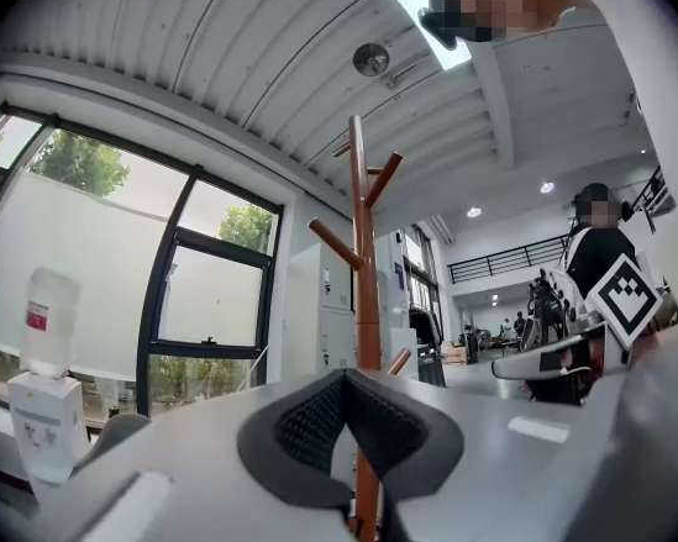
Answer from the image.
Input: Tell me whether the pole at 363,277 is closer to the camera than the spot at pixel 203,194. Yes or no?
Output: yes
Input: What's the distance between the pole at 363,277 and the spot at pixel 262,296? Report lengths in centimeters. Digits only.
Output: 155.4
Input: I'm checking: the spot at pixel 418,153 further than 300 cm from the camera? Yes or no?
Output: no
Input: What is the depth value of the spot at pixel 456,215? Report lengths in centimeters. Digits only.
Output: 666.2
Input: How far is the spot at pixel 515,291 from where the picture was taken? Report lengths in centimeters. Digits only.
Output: 567.1
